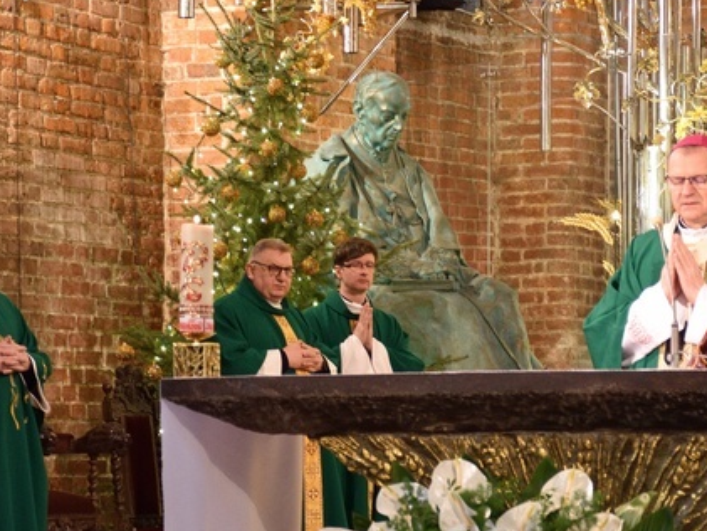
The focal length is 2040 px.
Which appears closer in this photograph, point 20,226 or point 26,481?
point 26,481

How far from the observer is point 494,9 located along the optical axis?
13237 millimetres

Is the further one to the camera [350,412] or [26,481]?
[26,481]

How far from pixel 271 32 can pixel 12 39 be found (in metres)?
1.62

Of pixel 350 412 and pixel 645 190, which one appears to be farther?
pixel 645 190

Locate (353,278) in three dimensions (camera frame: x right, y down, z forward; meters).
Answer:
(0.00, 0.05, 8.14)

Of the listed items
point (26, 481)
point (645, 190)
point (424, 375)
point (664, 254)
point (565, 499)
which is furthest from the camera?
point (645, 190)

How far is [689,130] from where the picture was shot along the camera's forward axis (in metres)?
8.36

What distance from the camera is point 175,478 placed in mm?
5181

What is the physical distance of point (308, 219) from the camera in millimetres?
9831

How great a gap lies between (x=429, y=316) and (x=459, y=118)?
10.1ft

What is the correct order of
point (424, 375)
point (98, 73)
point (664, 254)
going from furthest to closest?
point (98, 73)
point (664, 254)
point (424, 375)

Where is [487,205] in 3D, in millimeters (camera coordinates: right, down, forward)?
(929, -412, 14132)

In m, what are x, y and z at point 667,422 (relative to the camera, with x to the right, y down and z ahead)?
(0.69, 0.35, 4.49)

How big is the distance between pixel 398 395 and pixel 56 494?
4890 millimetres

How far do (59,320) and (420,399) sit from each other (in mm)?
6564

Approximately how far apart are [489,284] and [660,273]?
5161mm

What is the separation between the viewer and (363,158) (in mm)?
10520

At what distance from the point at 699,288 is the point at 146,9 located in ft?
22.6

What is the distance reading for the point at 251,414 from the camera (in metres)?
4.98

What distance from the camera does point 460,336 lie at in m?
10.9

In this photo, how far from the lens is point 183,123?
39.0ft

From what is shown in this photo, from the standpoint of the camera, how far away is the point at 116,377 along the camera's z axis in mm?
10008
